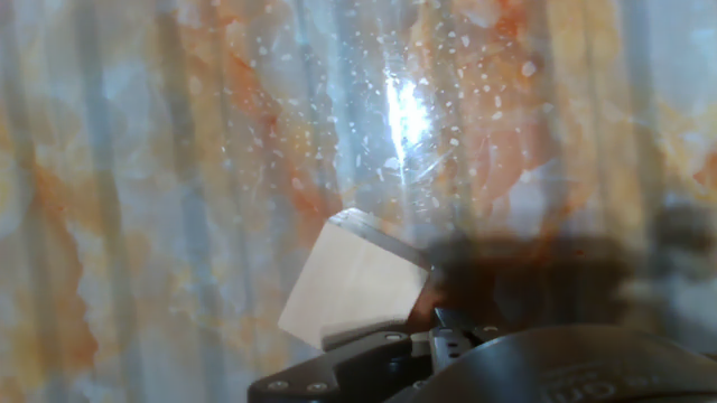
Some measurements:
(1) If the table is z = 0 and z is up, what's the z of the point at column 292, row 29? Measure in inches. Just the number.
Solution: 0.0
